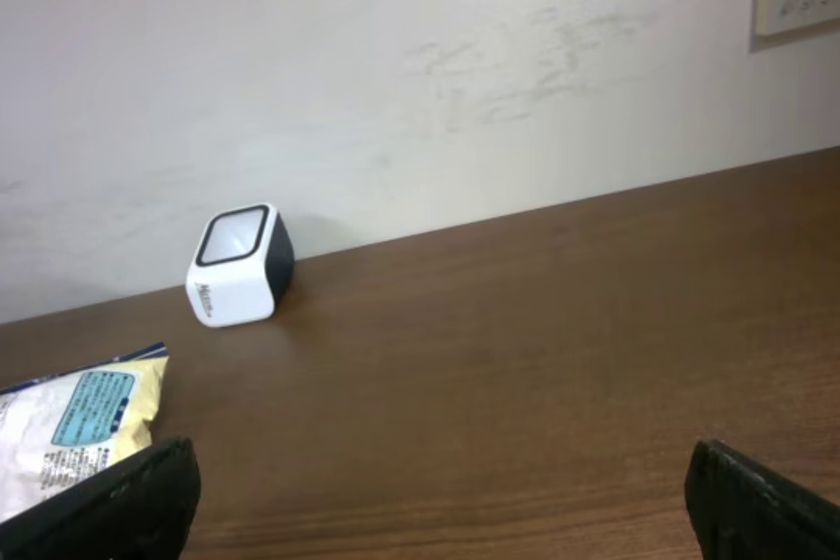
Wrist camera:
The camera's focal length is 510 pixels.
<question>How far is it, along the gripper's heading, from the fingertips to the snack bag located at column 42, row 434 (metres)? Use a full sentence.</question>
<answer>The along-axis distance from the fingertips to the snack bag located at column 42, row 434 works out to 0.181 metres.</answer>
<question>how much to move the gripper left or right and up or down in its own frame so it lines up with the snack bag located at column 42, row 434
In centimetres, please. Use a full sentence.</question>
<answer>To center the snack bag located at column 42, row 434 on the tool axis, the gripper moves 26.1 centimetres to the left and 15.8 centimetres down.</answer>
